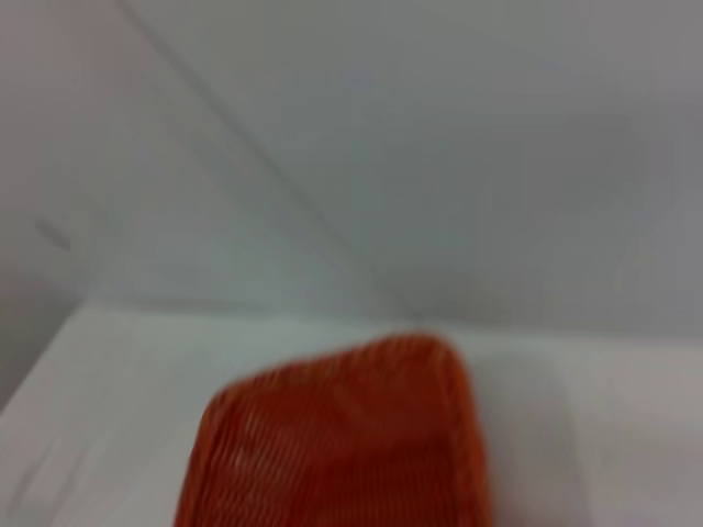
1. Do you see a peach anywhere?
no
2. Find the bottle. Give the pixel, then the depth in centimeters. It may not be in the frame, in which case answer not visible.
not visible
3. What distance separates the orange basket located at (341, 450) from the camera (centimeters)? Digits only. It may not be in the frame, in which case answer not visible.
49.3
